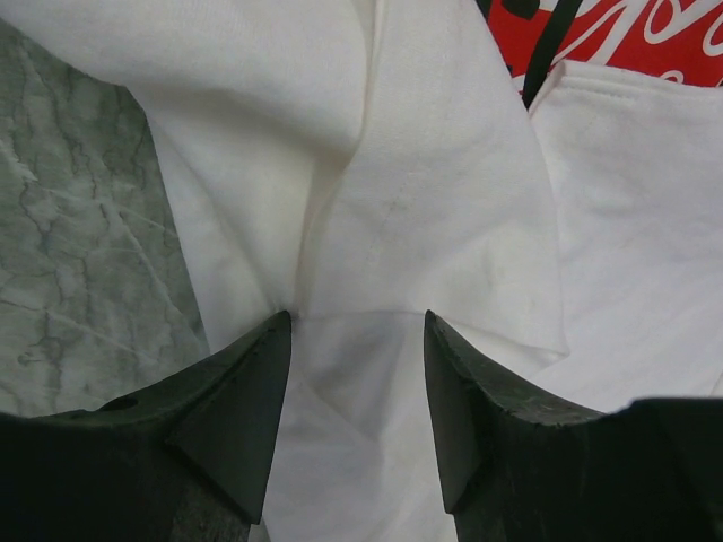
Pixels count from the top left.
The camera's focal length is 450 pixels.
Operator: In this picture, how far from the camera is point [399, 411]? Use a full sentence.
Robot: From where the picture was taken, point [399, 411] is about 7.4 inches away.
Operator: Checking: how far is point [177, 243] from my camera right now? Tell me briefly.
Robot: The camera depth at point [177, 243] is 5.4 inches.
Operator: How far away from the viewer does point [128, 270] sit? Tell me briefly.
Robot: Point [128, 270] has a depth from the camera of 5.3 inches.
